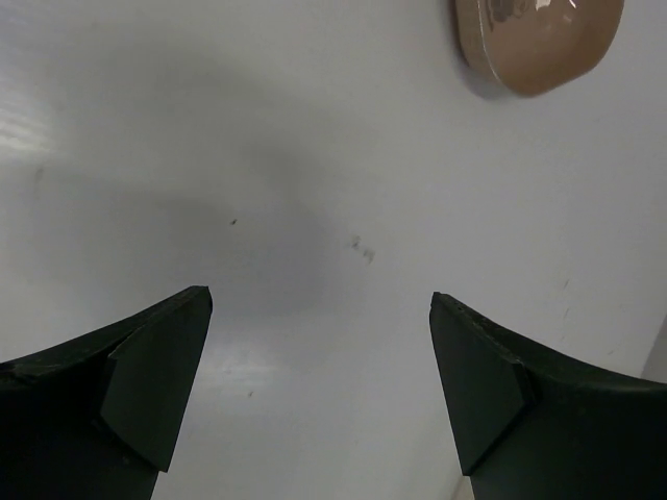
Query: Could you tell me how far apart point (517, 175) and point (69, 34) really are? Roughly is fine.
Result: Close to 30cm.
Query: Out of point (614, 240) and point (517, 175), which is closer in?
Result: The closer one is point (517, 175).
Query: What's the distance from my viewpoint to point (130, 104)? Roughly is fine.
Result: Close to 18cm.
Query: Estimate the camera's range to point (374, 136). Roughly is fine.
Result: Roughly 25cm from the viewpoint.
Query: Find the distance between point (374, 136) and point (620, 97). Roughly is fine.
Result: Best guess: 28cm.
Query: What's the distance between point (130, 104) and point (614, 240)? Roughly is fine.
Result: It comes to 47cm.
